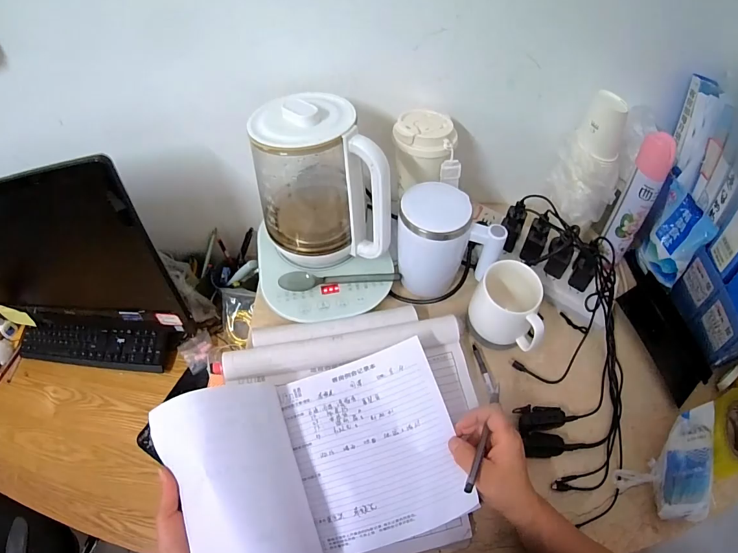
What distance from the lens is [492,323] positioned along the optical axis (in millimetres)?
468

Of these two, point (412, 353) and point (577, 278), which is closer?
point (412, 353)

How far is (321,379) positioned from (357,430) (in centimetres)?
7.2

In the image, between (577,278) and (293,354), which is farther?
(577,278)

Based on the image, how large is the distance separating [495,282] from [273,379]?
308 millimetres

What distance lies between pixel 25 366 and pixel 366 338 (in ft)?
2.607

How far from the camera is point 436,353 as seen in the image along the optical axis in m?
0.478

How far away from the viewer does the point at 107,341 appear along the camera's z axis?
67.9 cm

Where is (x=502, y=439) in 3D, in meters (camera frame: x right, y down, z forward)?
(0.136, 0.156, 0.353)

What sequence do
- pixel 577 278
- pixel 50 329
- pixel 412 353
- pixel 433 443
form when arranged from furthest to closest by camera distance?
pixel 50 329 > pixel 577 278 > pixel 412 353 > pixel 433 443

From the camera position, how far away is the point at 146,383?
65.5 centimetres

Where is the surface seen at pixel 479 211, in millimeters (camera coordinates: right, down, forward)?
(178, -101, 613)

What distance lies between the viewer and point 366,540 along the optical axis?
339 mm

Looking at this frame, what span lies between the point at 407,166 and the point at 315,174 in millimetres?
124

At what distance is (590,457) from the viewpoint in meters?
0.405

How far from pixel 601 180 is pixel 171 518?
25.31 inches

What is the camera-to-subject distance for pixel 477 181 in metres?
0.609

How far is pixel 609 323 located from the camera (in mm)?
474

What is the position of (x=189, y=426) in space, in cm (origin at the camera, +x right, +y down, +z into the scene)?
(-16.8, 14.9, 33.8)

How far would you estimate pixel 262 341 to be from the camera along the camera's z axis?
47.4cm

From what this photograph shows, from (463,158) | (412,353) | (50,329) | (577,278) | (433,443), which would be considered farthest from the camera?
(50,329)

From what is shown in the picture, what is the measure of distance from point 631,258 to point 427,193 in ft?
1.338

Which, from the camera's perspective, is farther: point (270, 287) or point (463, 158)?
point (463, 158)
